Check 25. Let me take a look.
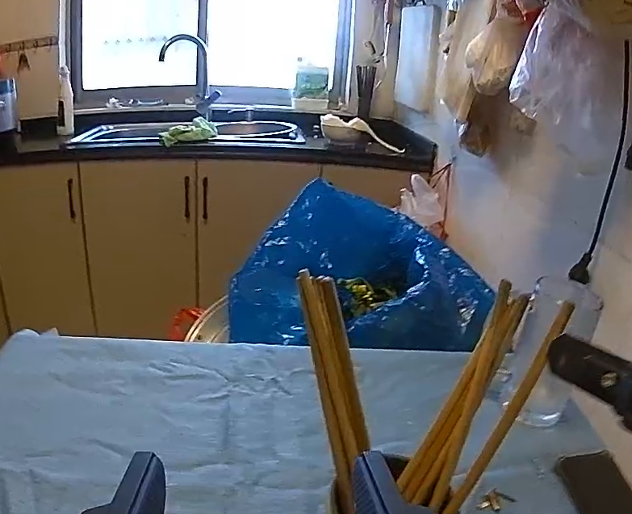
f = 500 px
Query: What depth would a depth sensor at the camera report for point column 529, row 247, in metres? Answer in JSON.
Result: {"answer_m": 0.91}
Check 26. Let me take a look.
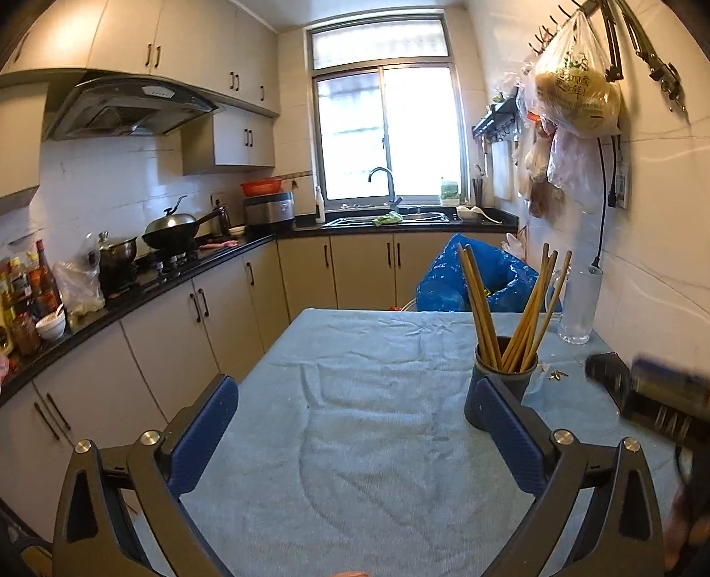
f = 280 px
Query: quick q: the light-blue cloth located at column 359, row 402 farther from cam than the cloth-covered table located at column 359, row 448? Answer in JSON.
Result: {"answer": true}
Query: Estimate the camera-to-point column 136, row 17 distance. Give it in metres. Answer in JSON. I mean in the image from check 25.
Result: {"answer_m": 1.82}
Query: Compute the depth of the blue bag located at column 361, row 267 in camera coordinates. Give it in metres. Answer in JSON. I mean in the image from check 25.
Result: {"answer_m": 0.88}
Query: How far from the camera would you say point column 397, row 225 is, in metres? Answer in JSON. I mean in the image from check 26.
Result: {"answer_m": 1.51}
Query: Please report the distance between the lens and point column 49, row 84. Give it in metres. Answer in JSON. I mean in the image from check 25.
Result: {"answer_m": 1.74}
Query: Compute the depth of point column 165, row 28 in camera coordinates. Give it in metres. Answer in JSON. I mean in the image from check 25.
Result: {"answer_m": 1.85}
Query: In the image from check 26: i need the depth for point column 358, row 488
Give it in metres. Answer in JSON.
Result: {"answer_m": 0.25}
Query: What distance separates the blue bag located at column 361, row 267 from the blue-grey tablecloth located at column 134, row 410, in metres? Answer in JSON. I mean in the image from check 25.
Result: {"answer_m": 0.52}
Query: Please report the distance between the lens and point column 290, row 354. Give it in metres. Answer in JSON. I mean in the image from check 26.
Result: {"answer_m": 0.51}
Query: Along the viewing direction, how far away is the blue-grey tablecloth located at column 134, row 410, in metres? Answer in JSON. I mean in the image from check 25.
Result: {"answer_m": 0.44}
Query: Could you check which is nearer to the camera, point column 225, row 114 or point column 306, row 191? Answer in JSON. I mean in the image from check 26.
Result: {"answer": "point column 225, row 114"}
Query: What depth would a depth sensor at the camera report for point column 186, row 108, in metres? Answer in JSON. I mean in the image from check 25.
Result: {"answer_m": 1.84}
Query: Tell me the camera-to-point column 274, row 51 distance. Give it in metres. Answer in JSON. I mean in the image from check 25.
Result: {"answer_m": 1.91}
